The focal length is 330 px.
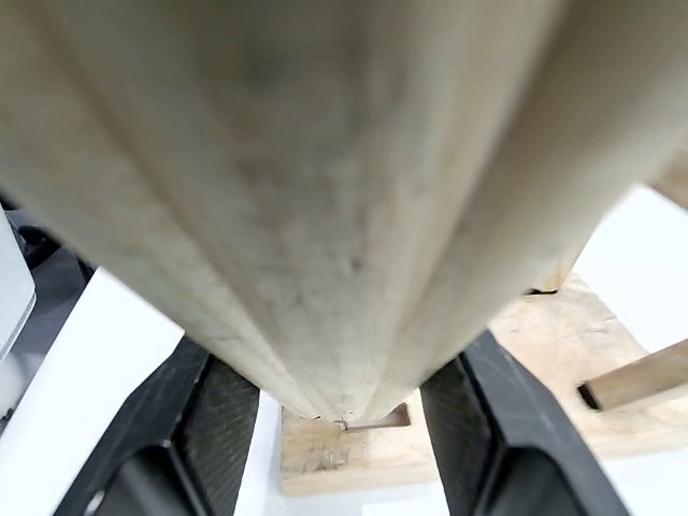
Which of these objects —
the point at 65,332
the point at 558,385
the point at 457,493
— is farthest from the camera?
the point at 65,332

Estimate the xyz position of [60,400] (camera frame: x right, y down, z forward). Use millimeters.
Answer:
(-168, 73, 195)

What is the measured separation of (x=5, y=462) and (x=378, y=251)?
242mm

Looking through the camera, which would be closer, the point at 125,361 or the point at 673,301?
the point at 125,361

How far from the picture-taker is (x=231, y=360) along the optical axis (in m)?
0.067

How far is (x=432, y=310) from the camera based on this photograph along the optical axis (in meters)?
0.060

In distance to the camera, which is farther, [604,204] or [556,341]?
[556,341]

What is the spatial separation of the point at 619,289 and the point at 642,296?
0.017m

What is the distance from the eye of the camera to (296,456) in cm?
15.5

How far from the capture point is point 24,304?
0.653 ft

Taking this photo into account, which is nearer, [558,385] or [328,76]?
[328,76]

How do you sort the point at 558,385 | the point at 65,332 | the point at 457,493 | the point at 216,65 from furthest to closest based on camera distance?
1. the point at 65,332
2. the point at 558,385
3. the point at 457,493
4. the point at 216,65

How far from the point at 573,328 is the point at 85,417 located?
306 mm

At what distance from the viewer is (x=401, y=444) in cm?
15.8

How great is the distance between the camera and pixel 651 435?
0.543ft

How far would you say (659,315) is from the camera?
261mm

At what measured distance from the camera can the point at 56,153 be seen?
1.56 inches

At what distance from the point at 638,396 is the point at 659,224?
0.309 metres

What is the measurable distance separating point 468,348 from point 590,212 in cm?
3.3

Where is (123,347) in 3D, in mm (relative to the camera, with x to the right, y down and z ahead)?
(-150, 48, 225)

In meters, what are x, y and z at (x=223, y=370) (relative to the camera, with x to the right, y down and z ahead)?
(-0.025, 0.019, 0.068)

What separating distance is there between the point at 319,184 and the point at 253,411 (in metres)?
0.066

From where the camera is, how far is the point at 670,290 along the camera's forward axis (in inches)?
11.11
